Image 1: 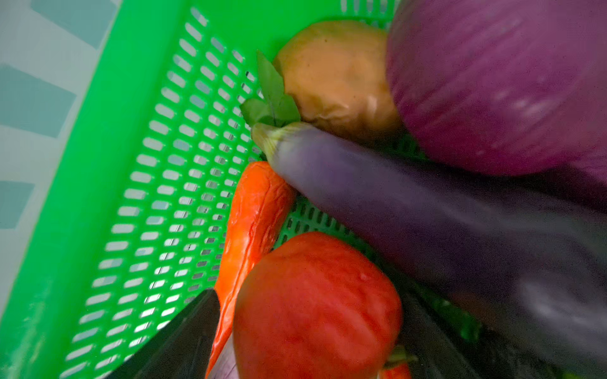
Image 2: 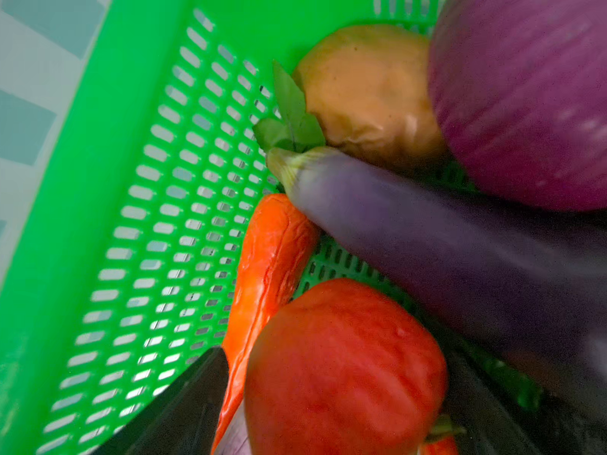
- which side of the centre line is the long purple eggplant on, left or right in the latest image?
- Right.
